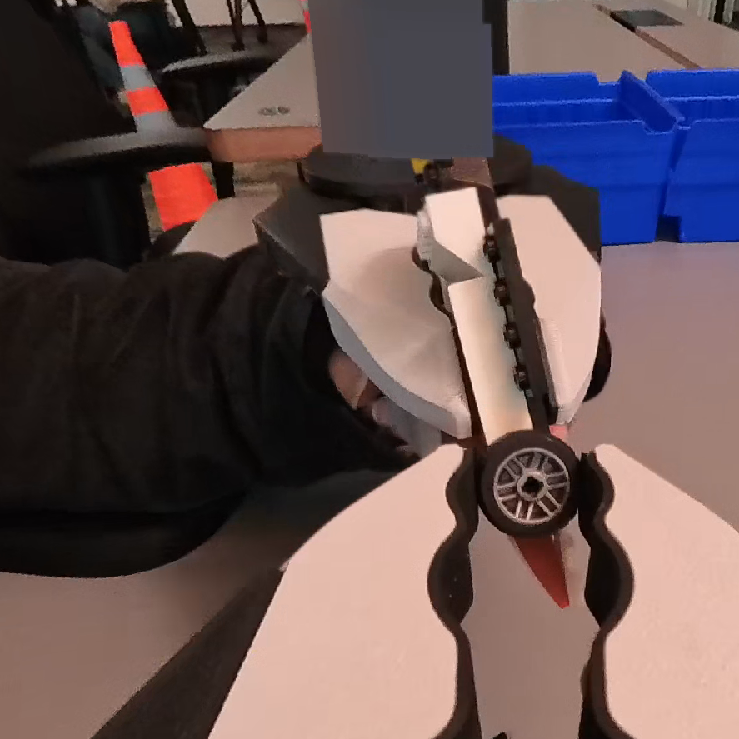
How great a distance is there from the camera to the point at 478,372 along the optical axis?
0.140 m

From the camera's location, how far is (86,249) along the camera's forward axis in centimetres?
102.5

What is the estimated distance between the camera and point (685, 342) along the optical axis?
0.442 m

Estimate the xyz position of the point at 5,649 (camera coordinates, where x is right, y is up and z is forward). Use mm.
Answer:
(-145, -121, 305)

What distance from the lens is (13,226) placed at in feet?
3.290

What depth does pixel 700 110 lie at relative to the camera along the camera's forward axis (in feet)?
2.312

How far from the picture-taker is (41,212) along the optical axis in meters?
1.013

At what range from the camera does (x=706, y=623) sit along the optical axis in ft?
0.239

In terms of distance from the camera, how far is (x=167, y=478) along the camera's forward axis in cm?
34.3

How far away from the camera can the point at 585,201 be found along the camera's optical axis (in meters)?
0.201
